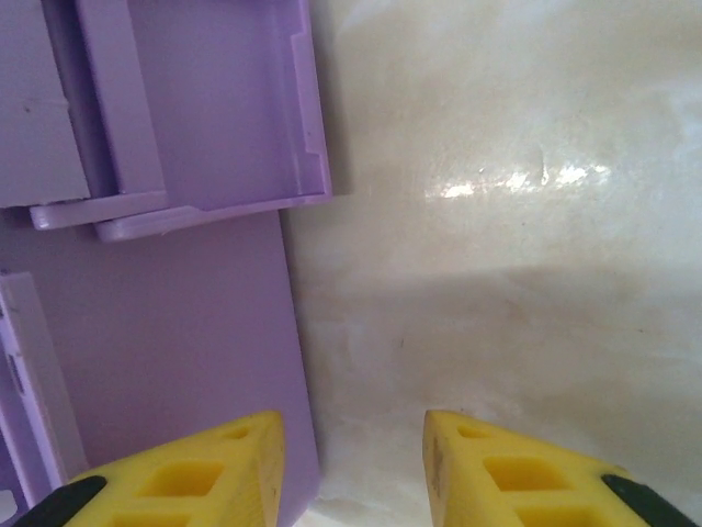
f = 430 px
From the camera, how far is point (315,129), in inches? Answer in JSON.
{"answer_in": 4.0}
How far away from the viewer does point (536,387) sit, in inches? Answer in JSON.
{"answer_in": 3.7}
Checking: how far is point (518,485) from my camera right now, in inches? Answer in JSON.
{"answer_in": 2.8}
